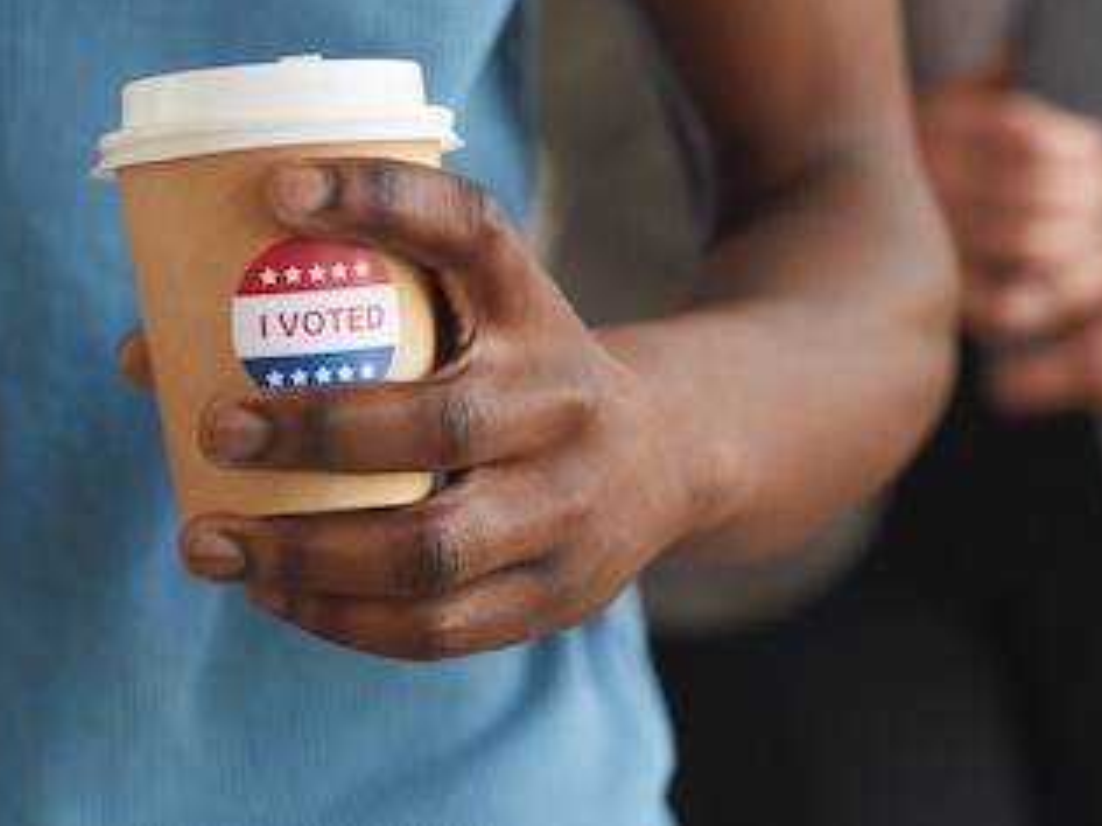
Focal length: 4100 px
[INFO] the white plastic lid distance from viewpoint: 40 in
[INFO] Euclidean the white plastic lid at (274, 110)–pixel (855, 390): 11 in
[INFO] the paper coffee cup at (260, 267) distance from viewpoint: 40 in
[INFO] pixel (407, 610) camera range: 41 in
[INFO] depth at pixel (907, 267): 49 in
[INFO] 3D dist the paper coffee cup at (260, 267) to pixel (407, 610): 4 in
